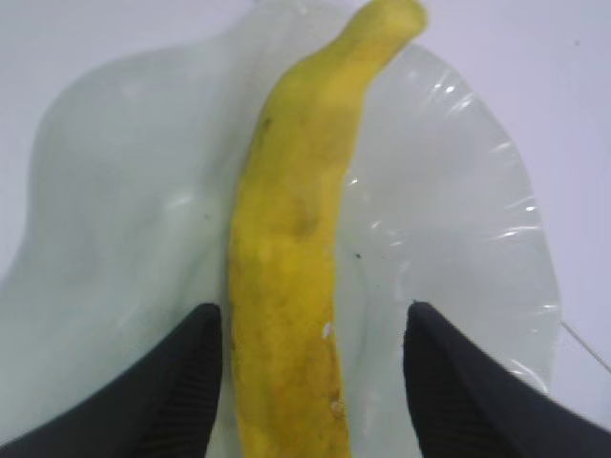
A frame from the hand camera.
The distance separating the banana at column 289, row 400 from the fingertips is 46 mm.
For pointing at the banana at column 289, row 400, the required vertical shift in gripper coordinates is down.
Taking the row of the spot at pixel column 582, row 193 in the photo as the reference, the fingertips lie below it.
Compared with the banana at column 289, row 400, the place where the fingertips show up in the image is higher.
